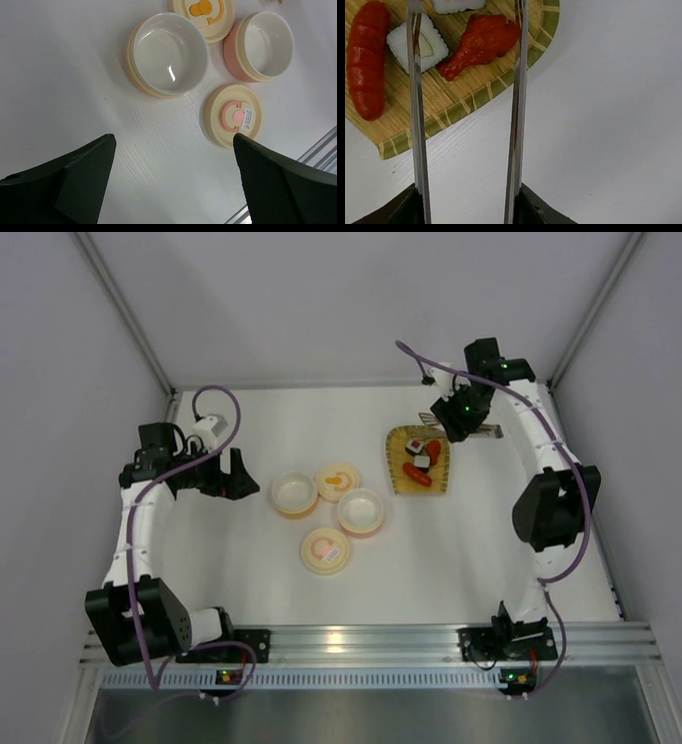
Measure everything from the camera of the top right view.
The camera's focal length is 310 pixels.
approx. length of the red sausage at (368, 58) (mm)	91
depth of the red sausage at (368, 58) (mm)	233
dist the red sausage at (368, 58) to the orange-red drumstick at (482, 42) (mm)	89
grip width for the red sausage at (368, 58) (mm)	28
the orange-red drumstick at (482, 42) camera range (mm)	243
